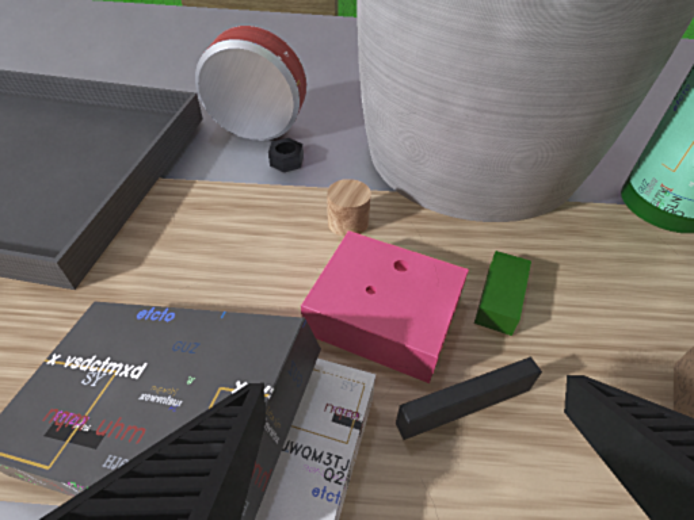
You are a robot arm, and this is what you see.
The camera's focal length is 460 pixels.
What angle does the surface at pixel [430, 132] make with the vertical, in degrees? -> 7 degrees
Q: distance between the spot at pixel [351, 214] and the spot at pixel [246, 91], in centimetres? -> 14.4 centimetres
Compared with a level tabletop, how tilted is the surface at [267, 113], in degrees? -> 90 degrees
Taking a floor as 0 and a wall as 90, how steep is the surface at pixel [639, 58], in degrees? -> 87 degrees
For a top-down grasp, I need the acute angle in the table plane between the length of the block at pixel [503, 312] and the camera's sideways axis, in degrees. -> 68 degrees
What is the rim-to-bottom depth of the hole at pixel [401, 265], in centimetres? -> 0.5 centimetres
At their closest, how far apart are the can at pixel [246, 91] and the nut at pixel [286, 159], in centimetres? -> 0.9 centimetres
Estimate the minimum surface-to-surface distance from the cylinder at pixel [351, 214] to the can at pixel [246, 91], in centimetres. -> 9.0 centimetres
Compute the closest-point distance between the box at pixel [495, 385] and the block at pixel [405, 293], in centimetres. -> 1.3 centimetres
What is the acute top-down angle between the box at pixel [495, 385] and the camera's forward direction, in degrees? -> 68 degrees
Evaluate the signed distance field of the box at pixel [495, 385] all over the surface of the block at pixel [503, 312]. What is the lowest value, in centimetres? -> 2.6 centimetres
